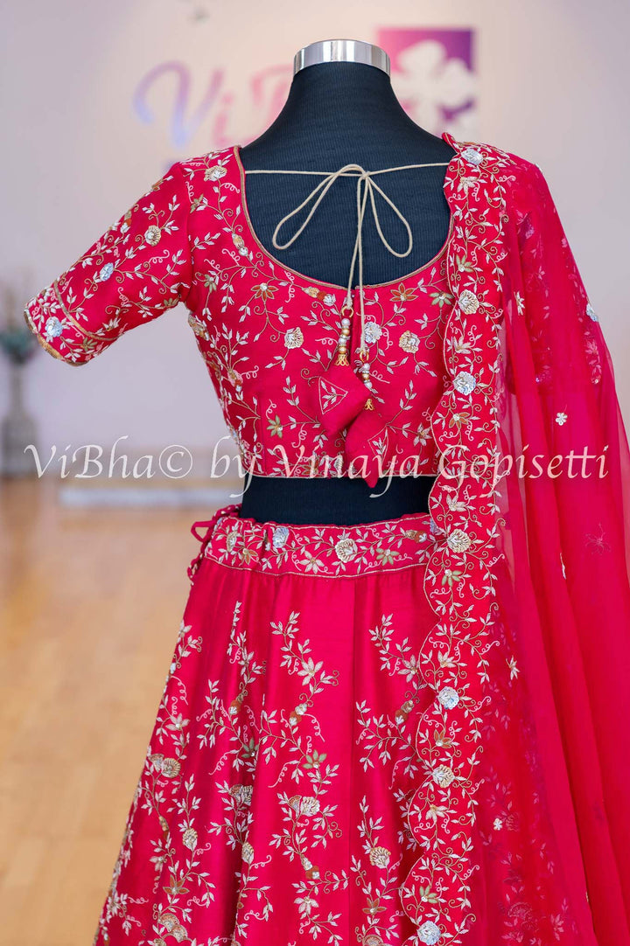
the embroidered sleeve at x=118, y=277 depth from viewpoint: 1.64 m
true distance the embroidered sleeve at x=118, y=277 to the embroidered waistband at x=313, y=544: 0.37 m
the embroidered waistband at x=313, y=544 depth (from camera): 1.66 m
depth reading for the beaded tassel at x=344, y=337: 1.60 m
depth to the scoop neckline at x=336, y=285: 1.63 m
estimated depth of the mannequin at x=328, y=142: 1.67 m
